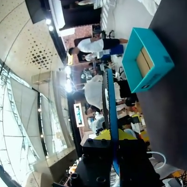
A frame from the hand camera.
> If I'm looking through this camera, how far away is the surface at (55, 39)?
about 579.4 cm
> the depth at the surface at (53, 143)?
about 545.9 cm
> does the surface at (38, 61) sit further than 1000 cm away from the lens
no
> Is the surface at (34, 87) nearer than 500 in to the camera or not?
yes
